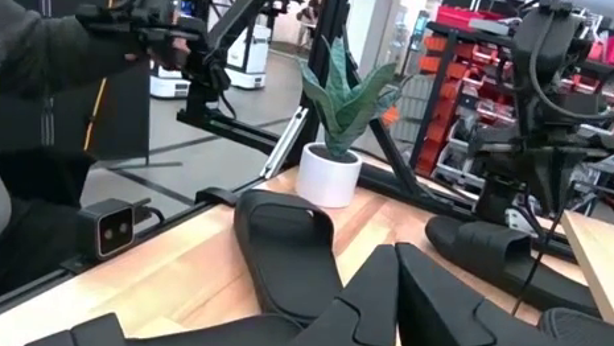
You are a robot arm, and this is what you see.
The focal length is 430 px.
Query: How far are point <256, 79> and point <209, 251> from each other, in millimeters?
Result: Roughly 3611 millimeters.
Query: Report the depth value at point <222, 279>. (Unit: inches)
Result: Roughly 17.5 inches.
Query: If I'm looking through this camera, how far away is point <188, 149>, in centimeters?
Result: Roughly 278.8 centimeters.
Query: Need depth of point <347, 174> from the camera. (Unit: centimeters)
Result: Roughly 64.4 centimeters.
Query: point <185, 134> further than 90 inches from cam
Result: Yes.
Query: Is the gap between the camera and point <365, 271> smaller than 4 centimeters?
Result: No.
